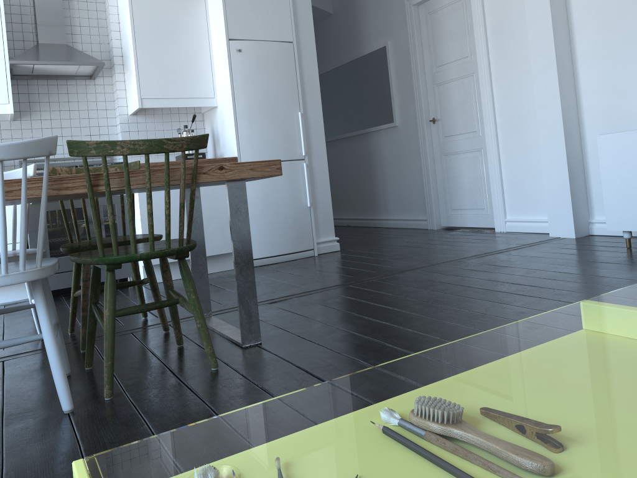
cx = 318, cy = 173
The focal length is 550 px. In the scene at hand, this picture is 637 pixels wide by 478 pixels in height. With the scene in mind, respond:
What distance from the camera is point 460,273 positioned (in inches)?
126

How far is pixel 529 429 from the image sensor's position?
8359mm

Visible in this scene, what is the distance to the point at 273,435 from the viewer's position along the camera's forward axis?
783 cm

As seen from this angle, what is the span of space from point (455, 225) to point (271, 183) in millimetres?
2144

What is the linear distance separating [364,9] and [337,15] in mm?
592

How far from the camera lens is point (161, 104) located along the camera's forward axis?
436 cm

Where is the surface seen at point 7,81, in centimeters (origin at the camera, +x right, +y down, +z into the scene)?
(-227, -67, 399)

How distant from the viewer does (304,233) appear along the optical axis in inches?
179

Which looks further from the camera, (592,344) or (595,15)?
(592,344)

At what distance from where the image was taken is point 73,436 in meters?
1.48

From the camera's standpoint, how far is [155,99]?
171 inches

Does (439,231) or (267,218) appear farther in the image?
(439,231)

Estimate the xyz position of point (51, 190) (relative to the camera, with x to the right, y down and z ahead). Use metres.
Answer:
(-0.83, 0.05, 1.71)

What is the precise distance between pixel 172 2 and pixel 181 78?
24.3 inches

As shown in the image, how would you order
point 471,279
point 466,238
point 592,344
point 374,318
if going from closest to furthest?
1. point 374,318
2. point 471,279
3. point 466,238
4. point 592,344

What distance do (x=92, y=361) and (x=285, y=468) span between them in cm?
765

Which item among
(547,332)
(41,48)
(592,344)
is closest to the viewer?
(41,48)

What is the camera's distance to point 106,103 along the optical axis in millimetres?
4647

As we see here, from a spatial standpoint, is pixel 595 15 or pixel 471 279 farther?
pixel 595 15

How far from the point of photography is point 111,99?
15.3ft

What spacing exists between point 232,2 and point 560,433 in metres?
7.84

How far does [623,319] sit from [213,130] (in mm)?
5515

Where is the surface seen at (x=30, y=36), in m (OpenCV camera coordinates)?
(-2.31, -1.10, 4.39)
